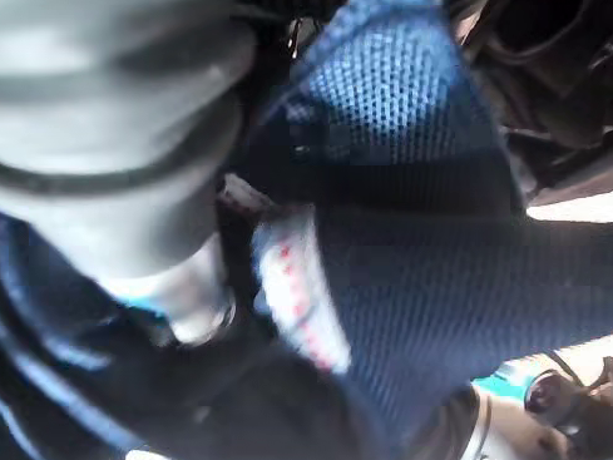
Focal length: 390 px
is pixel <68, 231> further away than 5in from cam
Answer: no
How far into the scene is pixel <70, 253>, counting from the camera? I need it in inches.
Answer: Close to 3.0in.
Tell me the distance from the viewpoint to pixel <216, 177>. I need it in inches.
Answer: 2.9in or so.
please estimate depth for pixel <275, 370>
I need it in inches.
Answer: I'd say 4.1in.
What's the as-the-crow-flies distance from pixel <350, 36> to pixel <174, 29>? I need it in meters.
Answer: Approximately 0.032m.
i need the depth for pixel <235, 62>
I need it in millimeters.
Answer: Roughly 61mm from the viewpoint.
